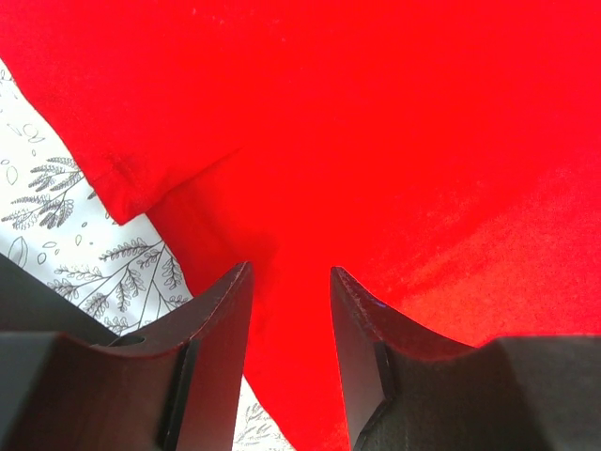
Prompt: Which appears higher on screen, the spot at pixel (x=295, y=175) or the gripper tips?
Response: the spot at pixel (x=295, y=175)

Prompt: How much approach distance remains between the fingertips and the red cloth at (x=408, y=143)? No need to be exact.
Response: 0.06 m

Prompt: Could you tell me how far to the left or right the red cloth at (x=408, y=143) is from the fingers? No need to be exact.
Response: 0.06 m right

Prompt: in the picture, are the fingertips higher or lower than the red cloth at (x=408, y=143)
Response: lower

